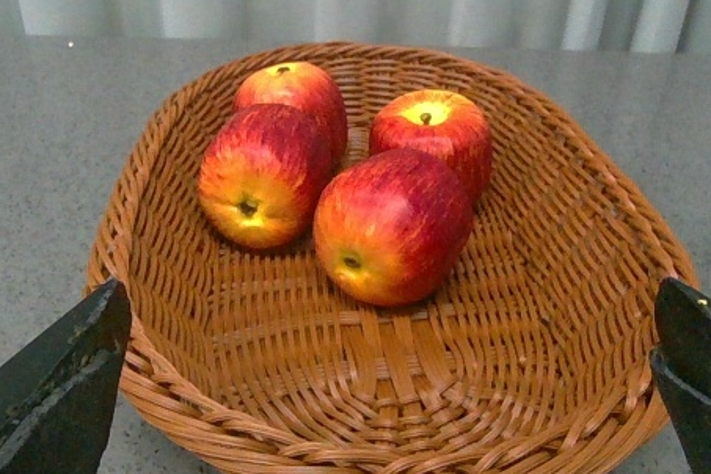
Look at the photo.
range to the apple basket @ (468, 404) from gripper tips (millimeters) ... 173
